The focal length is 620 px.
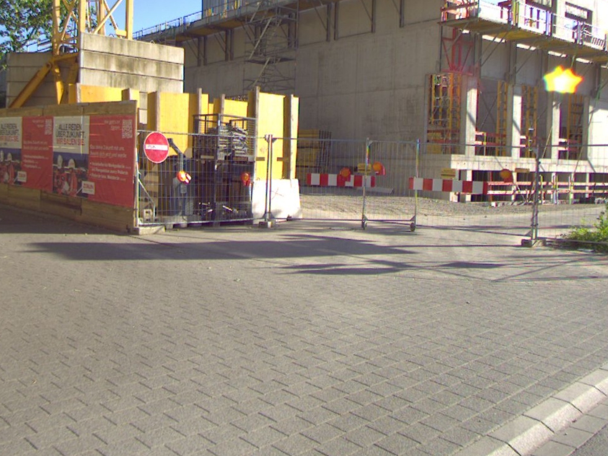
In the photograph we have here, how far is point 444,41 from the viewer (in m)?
28.8

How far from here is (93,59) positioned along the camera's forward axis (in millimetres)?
16912

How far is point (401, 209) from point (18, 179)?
467 inches

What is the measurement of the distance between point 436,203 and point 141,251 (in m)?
17.9

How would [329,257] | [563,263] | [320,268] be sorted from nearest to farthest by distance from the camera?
[320,268], [329,257], [563,263]

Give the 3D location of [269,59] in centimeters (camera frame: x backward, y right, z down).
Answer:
(-3372, -188, -897)

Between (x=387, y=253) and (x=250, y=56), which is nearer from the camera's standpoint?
(x=387, y=253)

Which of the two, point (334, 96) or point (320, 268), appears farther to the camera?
point (334, 96)

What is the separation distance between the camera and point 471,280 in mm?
8608

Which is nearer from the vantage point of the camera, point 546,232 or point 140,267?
point 140,267

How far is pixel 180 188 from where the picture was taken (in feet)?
41.3

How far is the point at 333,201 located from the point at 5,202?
10.8 m

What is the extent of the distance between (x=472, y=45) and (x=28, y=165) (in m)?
21.4

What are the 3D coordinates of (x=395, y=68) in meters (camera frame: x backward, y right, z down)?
(-30.75, 4.38, -7.51)

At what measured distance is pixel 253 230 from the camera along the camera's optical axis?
12.5 m

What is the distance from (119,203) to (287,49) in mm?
26204

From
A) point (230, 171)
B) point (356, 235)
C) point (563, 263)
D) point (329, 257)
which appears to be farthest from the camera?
point (230, 171)

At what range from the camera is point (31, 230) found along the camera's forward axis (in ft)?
34.8

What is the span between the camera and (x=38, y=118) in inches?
548

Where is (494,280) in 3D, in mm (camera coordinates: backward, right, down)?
(-8745, 2440, 645)

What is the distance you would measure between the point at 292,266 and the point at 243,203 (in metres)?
5.80

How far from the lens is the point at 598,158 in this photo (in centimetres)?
3874

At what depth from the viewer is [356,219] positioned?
635 inches
